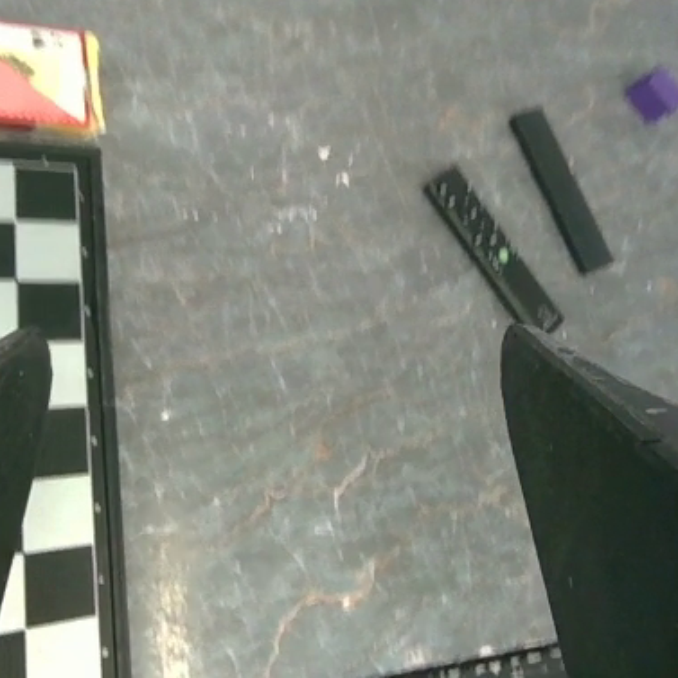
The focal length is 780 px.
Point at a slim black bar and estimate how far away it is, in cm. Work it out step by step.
Position in the image: (527, 124)
Endpoints: (523, 112), (598, 269)
Span in the image = √((598 - 523)² + (269 - 112)²) = 174 px
Real span ≈ 14.9 cm
Distance = focal length · real span / span in the image = 780 · 14.9 / 174 = 66.8 cm
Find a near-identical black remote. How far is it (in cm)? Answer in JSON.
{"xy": [459, 205], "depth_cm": 61.5}
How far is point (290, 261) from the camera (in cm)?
53.6
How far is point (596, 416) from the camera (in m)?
0.104
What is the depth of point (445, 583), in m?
0.509
